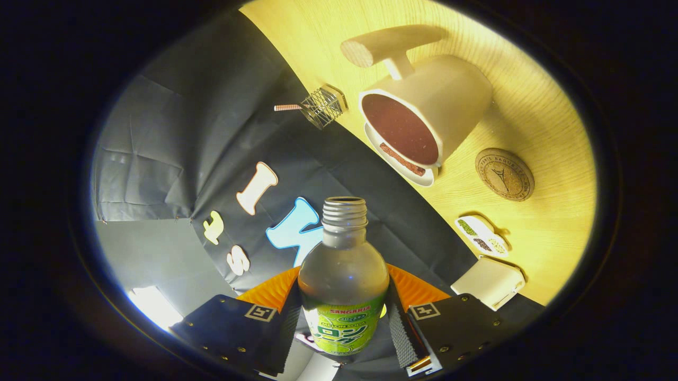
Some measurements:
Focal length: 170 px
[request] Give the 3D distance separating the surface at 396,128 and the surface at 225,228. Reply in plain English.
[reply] Somewhere around 106.4 centimetres.
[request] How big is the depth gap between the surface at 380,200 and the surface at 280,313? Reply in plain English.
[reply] 52.9 centimetres, approximately.
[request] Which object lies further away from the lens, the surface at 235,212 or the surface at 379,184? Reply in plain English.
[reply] The surface at 235,212 is the more distant one.
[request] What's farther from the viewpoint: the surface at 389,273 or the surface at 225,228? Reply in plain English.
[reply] The farther one is the surface at 225,228.
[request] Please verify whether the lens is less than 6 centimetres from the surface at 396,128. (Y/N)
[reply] N
